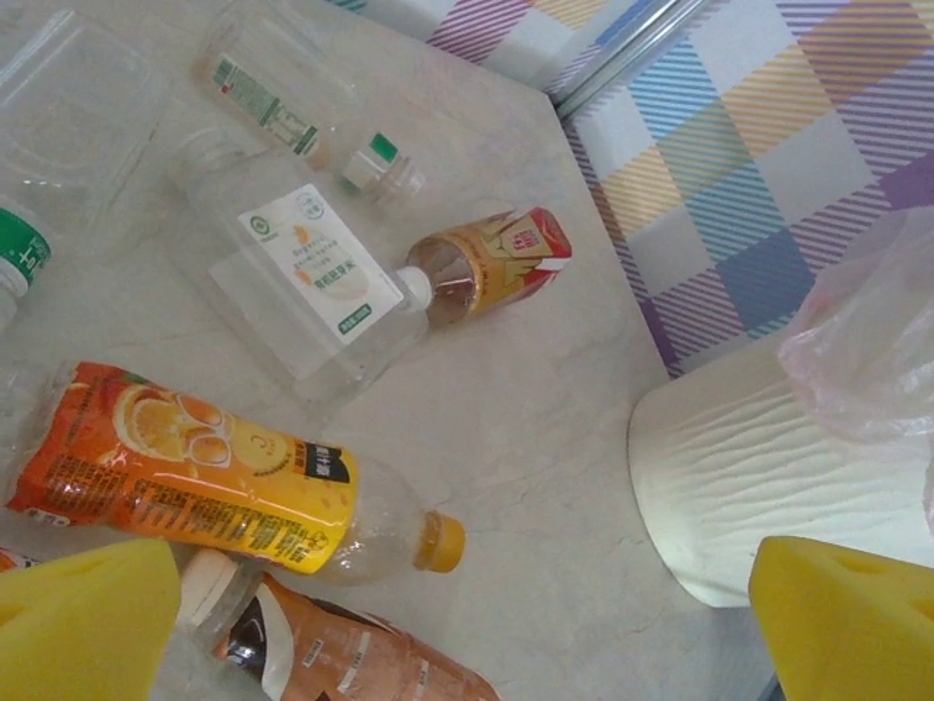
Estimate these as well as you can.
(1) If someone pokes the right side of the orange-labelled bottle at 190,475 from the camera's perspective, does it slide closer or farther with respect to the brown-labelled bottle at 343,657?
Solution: farther
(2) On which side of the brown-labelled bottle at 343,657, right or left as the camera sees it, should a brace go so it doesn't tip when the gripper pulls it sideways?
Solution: right
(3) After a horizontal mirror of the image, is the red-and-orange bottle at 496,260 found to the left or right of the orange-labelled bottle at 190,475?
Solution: left
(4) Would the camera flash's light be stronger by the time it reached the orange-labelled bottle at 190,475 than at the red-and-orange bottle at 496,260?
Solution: yes
